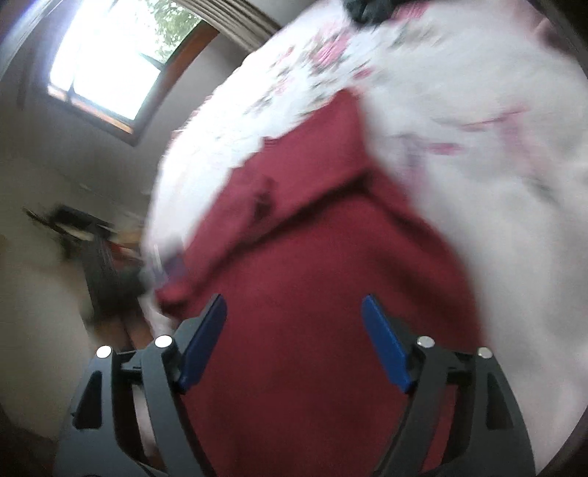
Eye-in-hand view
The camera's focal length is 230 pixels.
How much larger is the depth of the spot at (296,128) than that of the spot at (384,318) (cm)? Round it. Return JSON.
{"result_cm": 26}
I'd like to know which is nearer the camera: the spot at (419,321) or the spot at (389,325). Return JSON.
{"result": "spot at (389,325)"}
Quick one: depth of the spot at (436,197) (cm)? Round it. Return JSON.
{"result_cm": 16}
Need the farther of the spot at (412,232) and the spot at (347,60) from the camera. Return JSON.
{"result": "spot at (347,60)"}
